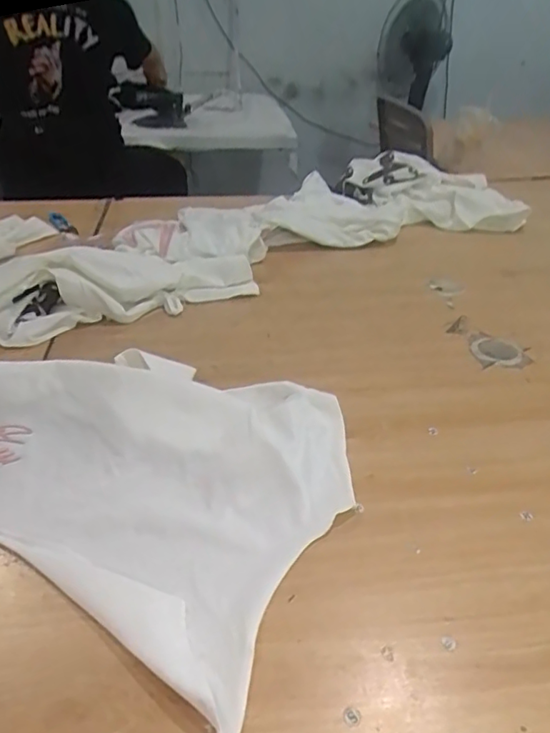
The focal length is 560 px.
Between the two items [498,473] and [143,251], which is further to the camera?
[143,251]

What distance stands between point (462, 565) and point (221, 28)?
8.122 ft

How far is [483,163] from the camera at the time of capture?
1560 mm

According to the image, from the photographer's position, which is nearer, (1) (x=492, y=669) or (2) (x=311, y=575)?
(1) (x=492, y=669)

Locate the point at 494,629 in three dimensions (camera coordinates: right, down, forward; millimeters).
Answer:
(168, 201, 425)

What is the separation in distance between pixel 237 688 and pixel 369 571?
142 millimetres

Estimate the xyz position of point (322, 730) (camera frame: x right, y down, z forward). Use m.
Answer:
(0.031, 0.240, 0.367)

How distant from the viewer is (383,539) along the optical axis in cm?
49.2

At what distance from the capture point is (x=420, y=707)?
1.240ft

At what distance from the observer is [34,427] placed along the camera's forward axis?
0.613 meters

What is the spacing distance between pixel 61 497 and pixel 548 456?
0.493 meters

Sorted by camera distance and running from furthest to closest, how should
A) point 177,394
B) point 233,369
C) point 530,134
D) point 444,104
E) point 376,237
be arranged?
1. point 444,104
2. point 530,134
3. point 376,237
4. point 233,369
5. point 177,394

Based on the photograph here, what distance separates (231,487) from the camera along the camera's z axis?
523 mm

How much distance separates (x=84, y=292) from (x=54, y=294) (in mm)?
51

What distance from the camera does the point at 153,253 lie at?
2.950ft

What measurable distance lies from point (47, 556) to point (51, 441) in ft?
0.503

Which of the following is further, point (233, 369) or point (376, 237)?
point (376, 237)

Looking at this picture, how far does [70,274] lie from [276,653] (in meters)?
0.591

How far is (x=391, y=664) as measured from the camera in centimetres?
40.2

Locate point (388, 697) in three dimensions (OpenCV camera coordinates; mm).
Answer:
(78, 227, 382)

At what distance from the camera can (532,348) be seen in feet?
2.452

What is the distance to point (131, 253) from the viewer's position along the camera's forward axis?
0.888m

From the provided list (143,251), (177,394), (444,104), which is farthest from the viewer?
(444,104)
